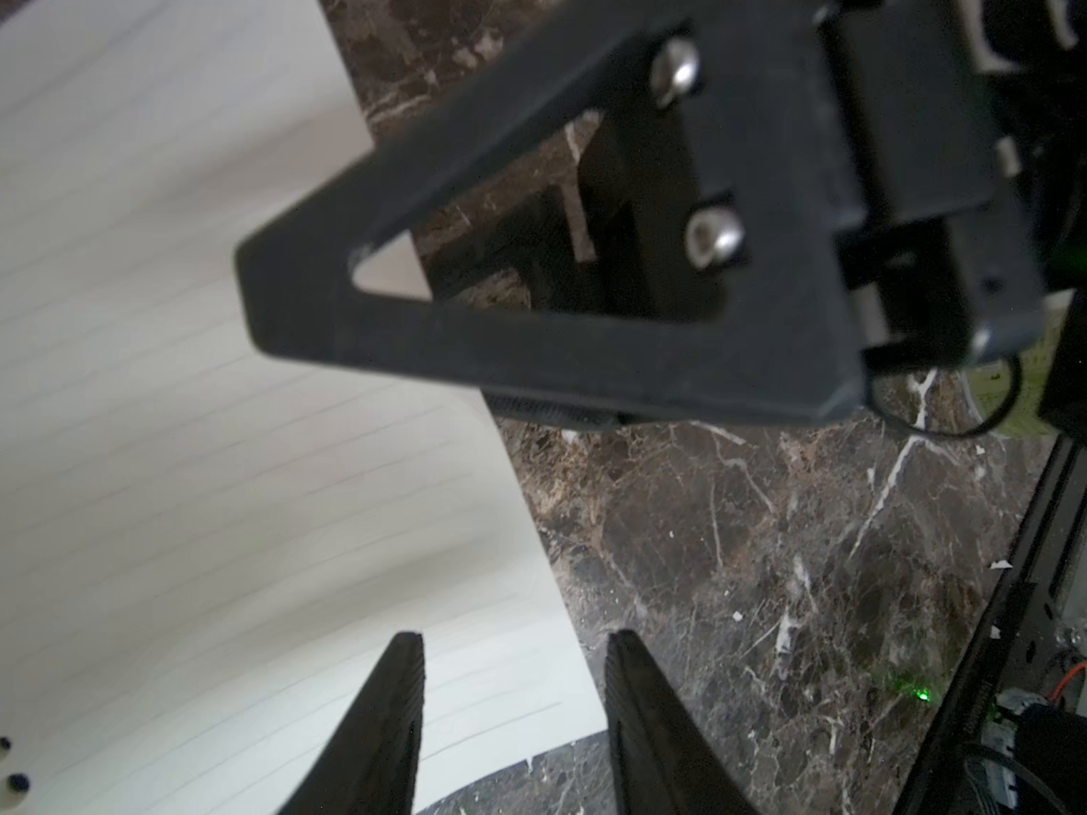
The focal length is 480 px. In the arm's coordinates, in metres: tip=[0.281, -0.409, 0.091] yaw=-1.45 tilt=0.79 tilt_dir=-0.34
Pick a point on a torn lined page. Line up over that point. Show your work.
Torn lined page: at (169, 519)
Spot straight below the gripper: (422, 592)
Error right in the picture ≈ -0.075 m
Error up in the picture ≈ 0.023 m
Picture right, in the arm's axes = (cos(yaw), sin(yaw)) = (cos(-1.45), sin(-1.45)) = (0.121, -0.993)
Picture up, in the arm's axes = (-sin(yaw), cos(yaw)) = (0.993, 0.121)
Move = error right · picture right + error up · picture up = -0.075 · (0.121, -0.993) + 0.023 · (0.993, 0.121) = (0.014, 0.077) m
New position = tip + move = (0.281, -0.409) + (0.014, 0.077) = (0.295, -0.332) m
Length of the move = √(0.014² + 0.077²) = 0.078 m
Lined up before the move (within 0.02 m)? 0.078 ≥ 0.02, so no
